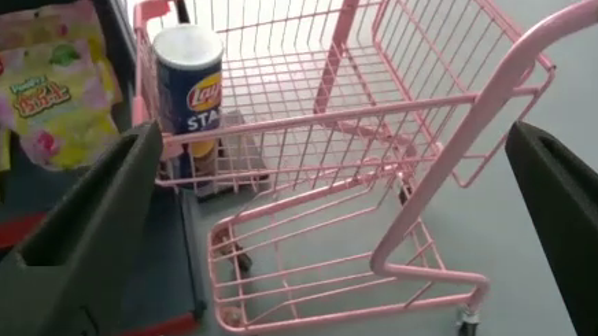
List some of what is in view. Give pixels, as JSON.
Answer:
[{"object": "cart basket", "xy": [436, 55]}]

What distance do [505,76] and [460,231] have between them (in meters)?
0.85

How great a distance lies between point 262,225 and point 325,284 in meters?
0.24

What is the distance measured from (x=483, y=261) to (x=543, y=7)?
4.533ft

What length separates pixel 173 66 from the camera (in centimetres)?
42.1

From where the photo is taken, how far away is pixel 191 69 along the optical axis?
42.2 cm

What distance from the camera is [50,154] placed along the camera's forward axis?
695 millimetres

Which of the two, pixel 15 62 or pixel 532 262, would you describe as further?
pixel 532 262

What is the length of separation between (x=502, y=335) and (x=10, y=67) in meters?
1.12

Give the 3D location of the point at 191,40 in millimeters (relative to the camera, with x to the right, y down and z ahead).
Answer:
(-107, -127, 440)

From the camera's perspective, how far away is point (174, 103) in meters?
0.46

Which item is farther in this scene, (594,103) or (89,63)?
(594,103)

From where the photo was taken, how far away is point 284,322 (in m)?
0.95

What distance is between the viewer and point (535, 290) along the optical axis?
1.12 meters

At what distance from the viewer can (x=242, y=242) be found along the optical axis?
1201mm

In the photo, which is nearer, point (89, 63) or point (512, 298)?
point (89, 63)

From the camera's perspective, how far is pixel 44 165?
2.360 feet

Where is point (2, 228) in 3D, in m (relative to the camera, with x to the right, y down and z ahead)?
(-0.451, 0.091, 0.679)
